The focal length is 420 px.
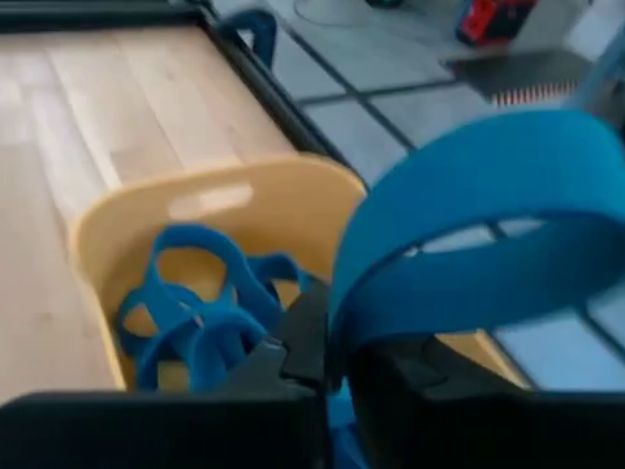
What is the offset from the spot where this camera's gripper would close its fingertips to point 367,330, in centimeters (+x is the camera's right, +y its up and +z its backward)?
(0.6, 0.0, 3.0)

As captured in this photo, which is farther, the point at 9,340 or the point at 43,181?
the point at 43,181

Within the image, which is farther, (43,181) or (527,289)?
(43,181)

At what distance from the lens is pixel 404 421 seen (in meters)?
0.063

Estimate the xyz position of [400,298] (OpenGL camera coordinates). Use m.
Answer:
(0.019, -0.014, -0.095)

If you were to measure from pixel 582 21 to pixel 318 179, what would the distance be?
448.8 cm

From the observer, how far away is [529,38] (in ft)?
11.024

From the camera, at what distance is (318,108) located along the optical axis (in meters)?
2.067

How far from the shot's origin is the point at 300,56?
2374 millimetres

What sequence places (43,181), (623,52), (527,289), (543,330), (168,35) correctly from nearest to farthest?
(527,289) → (43,181) → (168,35) → (543,330) → (623,52)

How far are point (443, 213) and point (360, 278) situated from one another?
1.8 centimetres

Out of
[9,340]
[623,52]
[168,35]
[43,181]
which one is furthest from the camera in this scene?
[623,52]

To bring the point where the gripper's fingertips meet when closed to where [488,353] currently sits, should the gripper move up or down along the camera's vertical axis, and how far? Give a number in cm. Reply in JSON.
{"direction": "down", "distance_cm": 3.2}

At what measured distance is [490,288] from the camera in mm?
99

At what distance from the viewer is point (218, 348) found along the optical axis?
0.581 ft

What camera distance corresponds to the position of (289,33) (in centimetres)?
254.1

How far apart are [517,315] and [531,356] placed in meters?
1.551

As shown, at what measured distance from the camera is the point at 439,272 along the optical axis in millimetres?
102

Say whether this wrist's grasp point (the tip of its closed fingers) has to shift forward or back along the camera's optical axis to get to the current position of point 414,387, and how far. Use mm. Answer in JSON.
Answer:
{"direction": "back", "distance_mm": 50}

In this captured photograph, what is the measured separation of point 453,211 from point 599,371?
1.745m

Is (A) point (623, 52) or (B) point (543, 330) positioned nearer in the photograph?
(B) point (543, 330)

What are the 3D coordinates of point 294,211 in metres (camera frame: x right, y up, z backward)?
(-0.010, 0.013, -0.243)

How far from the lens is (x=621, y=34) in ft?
7.915

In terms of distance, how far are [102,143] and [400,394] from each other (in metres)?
0.322

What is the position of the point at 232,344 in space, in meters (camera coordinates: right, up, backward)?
(-0.034, -0.047, -0.179)

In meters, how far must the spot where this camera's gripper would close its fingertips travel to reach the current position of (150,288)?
0.117

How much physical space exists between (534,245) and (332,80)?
2.344 metres
